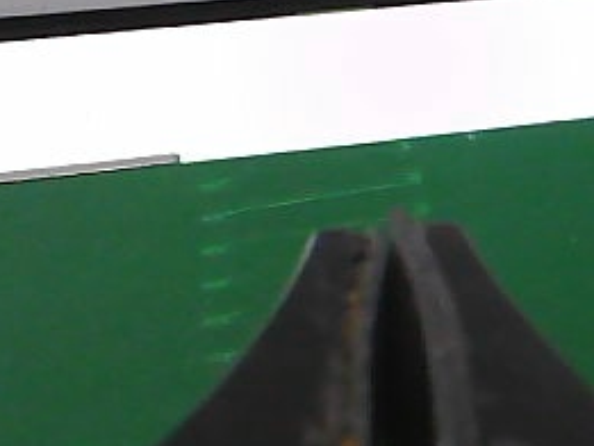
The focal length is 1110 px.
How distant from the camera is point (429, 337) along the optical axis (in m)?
0.09

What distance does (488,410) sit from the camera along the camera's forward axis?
7.9cm

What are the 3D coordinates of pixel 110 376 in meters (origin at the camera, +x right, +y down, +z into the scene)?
(-0.056, 0.046, 0.360)

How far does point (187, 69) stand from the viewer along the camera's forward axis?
1.866 ft

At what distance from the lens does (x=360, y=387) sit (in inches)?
3.31

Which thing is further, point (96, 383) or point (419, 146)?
point (419, 146)

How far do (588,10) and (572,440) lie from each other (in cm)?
54.4

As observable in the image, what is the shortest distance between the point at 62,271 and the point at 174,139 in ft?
0.51

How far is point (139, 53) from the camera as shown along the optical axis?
0.58 metres

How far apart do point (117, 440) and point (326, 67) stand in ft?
0.88

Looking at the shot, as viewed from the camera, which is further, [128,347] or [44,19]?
[44,19]

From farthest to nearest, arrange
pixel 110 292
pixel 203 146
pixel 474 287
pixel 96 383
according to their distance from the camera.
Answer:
pixel 203 146 > pixel 110 292 > pixel 96 383 > pixel 474 287

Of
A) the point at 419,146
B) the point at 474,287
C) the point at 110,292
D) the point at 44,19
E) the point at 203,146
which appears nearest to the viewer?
the point at 474,287

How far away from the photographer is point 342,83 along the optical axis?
55.5 centimetres

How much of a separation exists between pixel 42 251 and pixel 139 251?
0.03 meters

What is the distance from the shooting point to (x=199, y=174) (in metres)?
0.42

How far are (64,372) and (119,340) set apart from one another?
1.9 centimetres

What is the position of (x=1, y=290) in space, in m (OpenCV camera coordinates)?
(-0.097, 0.021, 0.385)

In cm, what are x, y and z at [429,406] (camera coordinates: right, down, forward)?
(1.1, 1.5, 9.3)

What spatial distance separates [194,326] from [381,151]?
0.10 metres

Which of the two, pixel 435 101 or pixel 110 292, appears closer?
pixel 110 292

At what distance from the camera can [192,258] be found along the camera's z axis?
0.39 m

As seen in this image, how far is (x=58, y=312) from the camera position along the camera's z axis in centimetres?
37.7
